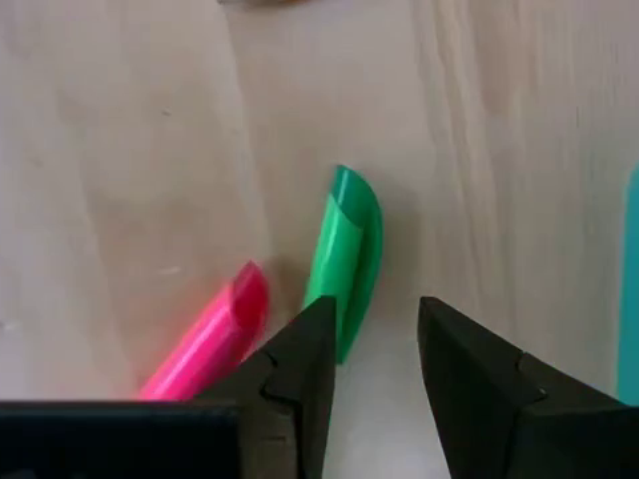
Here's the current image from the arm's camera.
Poking the pink pen at pixel (213, 346) so it moves away from the image's vertical centre line: right or left side? Right.
To tow the pink pen at pixel (213, 346) further from the centre of the photo, which side of it should the rope be tied to, right or left? Left.
